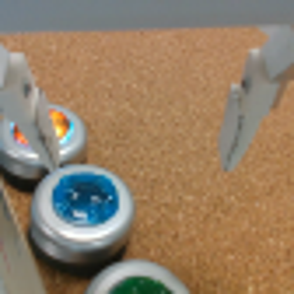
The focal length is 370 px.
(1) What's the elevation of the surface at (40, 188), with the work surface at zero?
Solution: Around 4 centimetres.
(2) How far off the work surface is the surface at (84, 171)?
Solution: Around 4 centimetres.
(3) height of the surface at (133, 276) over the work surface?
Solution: Around 4 centimetres.
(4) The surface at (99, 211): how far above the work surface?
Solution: Around 4 centimetres.
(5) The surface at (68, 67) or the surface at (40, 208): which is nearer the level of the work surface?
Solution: The surface at (68, 67).
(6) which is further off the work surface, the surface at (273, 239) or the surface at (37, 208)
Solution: The surface at (37, 208).
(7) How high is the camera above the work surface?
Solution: Around 23 centimetres.
